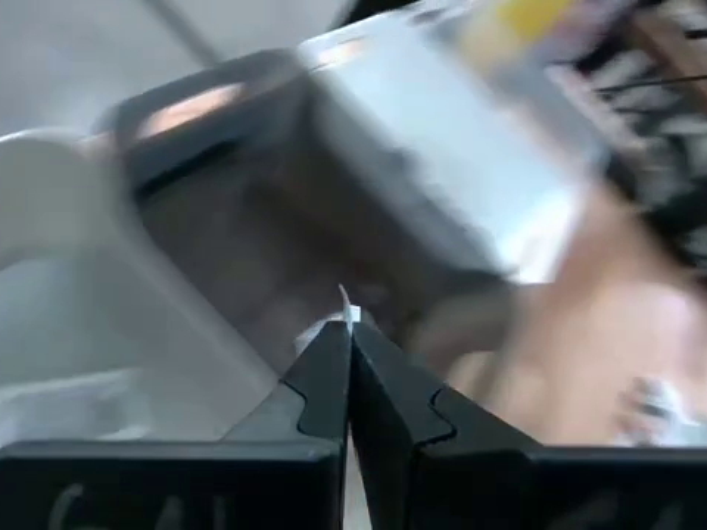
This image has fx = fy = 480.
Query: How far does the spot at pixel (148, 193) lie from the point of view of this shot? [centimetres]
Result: 24.8cm.
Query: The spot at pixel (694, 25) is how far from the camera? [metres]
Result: 1.401m.
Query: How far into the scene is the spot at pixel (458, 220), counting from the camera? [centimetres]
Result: 27.1cm.
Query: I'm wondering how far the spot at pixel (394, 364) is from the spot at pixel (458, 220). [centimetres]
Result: 19.8cm.
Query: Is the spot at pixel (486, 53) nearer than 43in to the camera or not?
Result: Yep.
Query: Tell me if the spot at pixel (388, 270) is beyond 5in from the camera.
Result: Yep.
